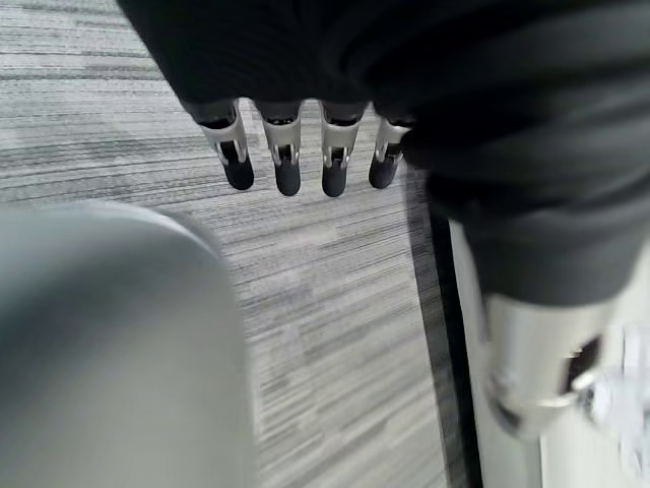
the spot at (207, 197) distance from viewpoint ... 593 mm
the spot at (92, 192) distance from viewpoint ... 510 mm
the spot at (326, 449) distance from viewpoint ... 755 mm
the spot at (557, 340) distance from viewpoint ... 76 mm
